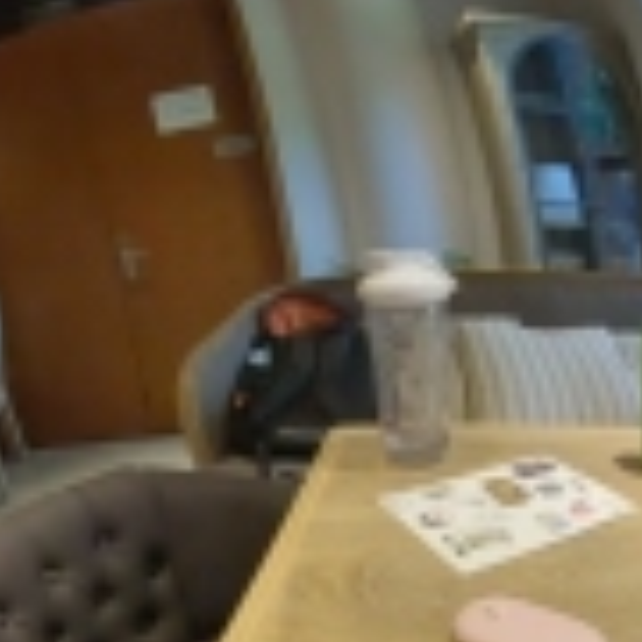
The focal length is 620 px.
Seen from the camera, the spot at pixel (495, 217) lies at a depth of 3.03 m.
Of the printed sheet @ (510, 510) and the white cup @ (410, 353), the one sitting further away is the white cup.
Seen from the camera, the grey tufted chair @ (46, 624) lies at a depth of 0.59 m.
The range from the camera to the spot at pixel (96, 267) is 3.21 m.
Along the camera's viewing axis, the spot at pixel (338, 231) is 3.10 m out.
